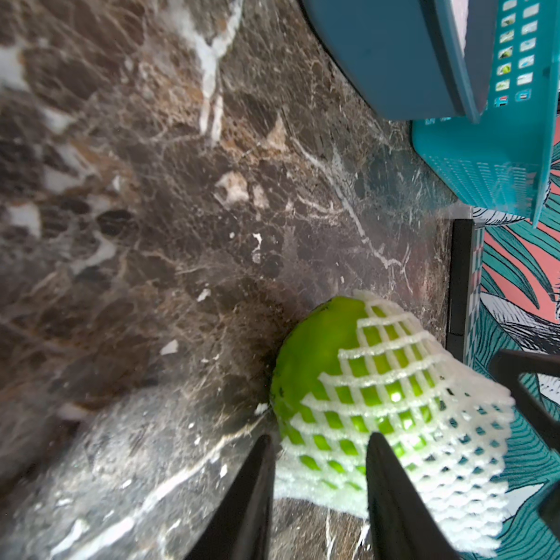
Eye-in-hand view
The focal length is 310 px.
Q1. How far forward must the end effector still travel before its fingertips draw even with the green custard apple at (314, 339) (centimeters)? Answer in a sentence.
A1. Depth-wise, along the approach, the green custard apple at (314, 339) lies in front of the fingers by 3.9 cm.

